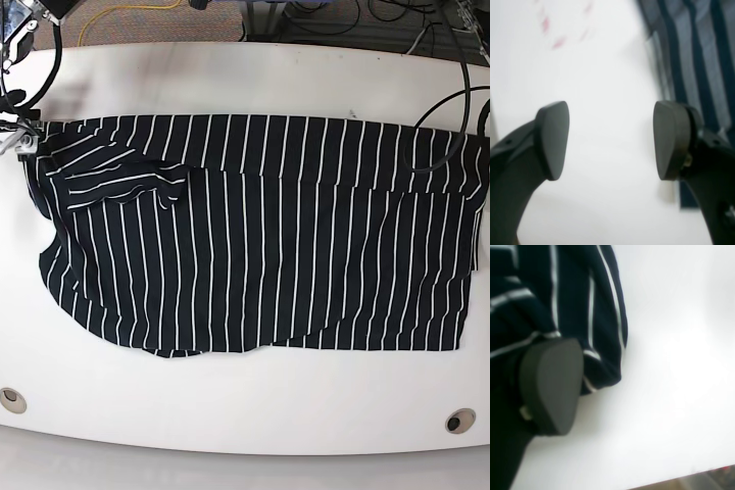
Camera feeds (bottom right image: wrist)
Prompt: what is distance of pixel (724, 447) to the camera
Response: 23.5 cm.

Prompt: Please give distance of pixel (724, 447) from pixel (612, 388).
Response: 14.5 cm.

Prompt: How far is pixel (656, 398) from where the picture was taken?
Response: 21.6 cm.

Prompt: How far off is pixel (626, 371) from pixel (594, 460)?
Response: 8.8 cm.

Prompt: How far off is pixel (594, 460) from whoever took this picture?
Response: 21.8 cm.

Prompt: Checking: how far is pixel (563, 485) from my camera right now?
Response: 21.8 cm.

